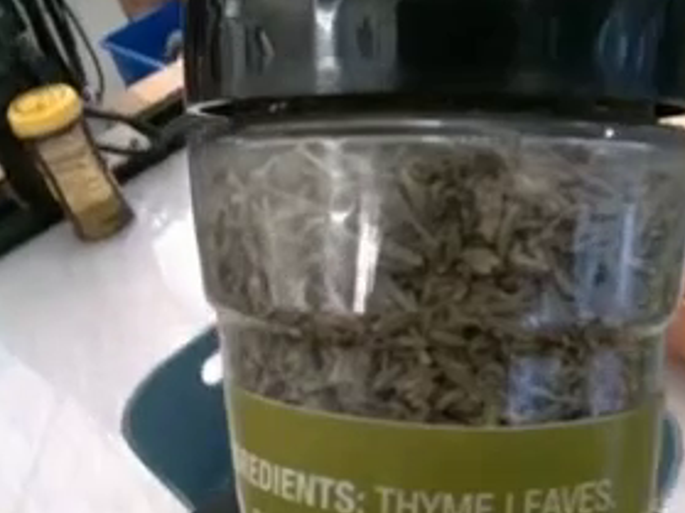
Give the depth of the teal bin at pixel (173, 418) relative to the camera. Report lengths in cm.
36.9
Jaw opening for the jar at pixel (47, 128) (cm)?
4.3
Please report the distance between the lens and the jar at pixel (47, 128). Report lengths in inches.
22.1
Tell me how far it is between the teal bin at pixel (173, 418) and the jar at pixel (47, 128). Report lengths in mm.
298
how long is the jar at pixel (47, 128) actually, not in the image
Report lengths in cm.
11.7
